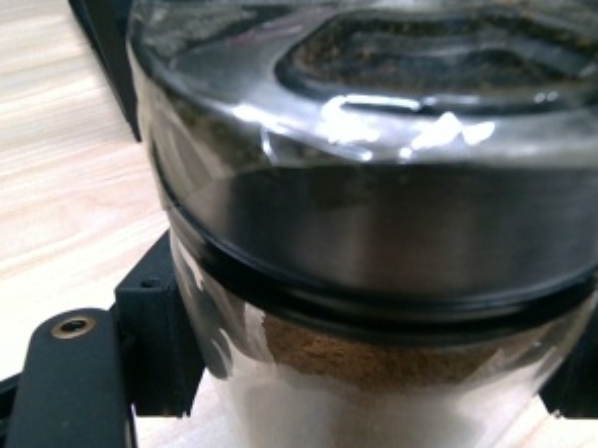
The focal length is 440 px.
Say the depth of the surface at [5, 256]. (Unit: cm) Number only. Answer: 20.8
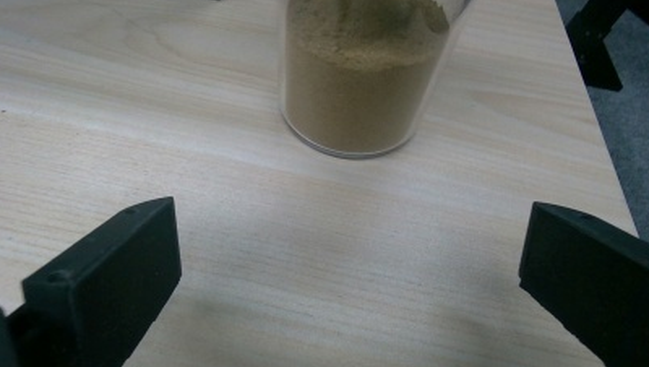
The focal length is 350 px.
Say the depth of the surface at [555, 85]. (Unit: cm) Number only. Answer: 24.1
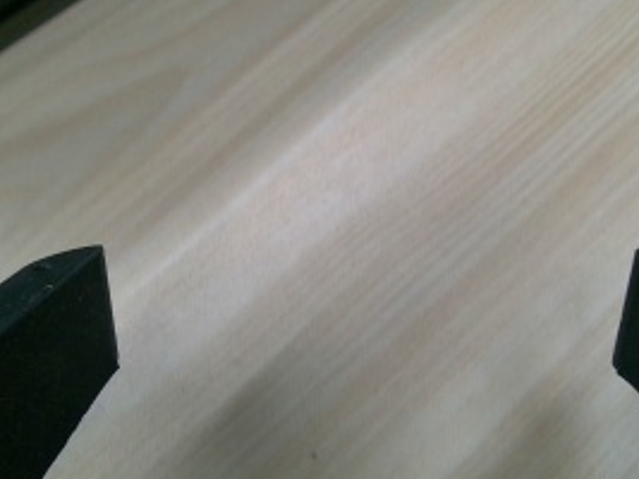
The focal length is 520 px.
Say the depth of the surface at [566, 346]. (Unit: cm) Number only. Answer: 14.9
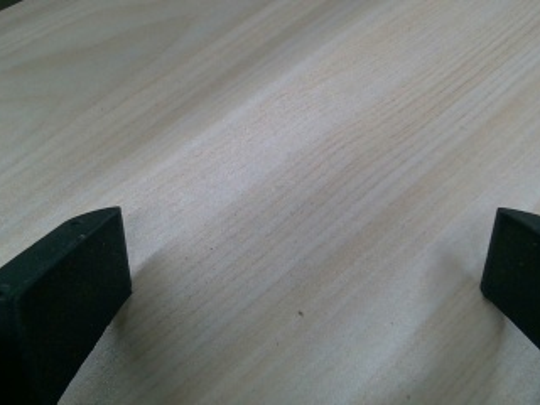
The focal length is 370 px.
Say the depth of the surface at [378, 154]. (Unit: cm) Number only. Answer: 14.7
